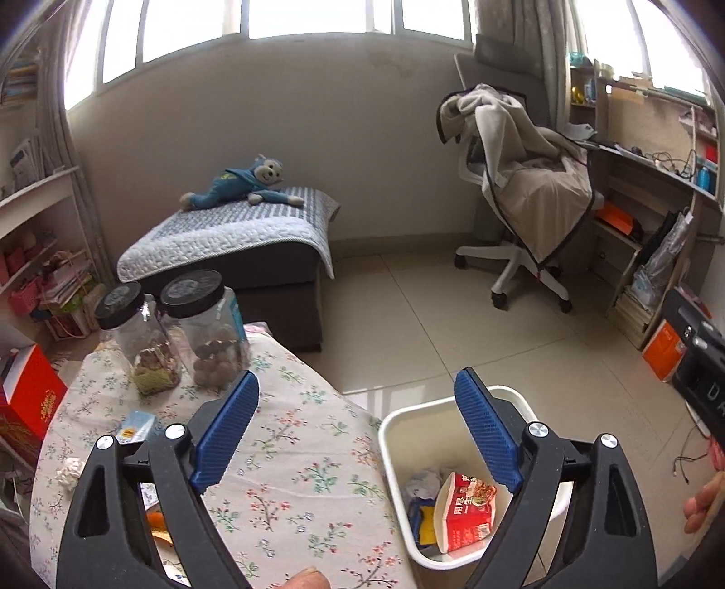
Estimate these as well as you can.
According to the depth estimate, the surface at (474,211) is 130.6cm from the camera.
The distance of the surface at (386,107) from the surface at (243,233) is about 84.9cm.
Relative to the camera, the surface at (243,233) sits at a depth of 58.1cm.
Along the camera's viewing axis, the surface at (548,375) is 68.2cm out.
